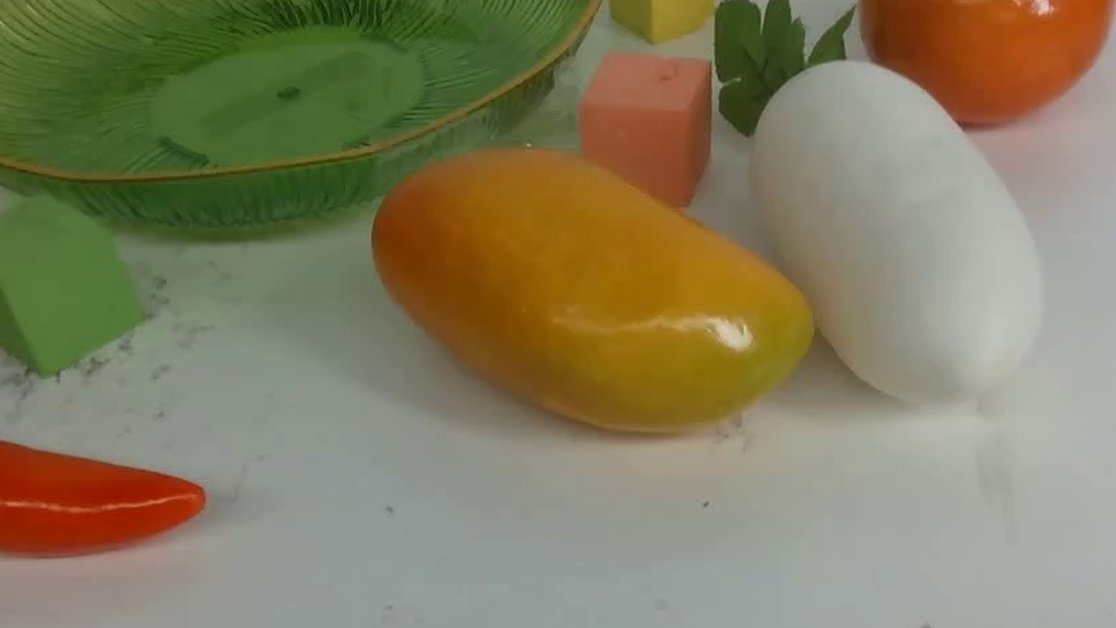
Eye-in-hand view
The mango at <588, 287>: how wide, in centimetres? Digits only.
6.0
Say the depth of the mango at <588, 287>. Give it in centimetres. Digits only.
28.8
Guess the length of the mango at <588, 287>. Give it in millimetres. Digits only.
112
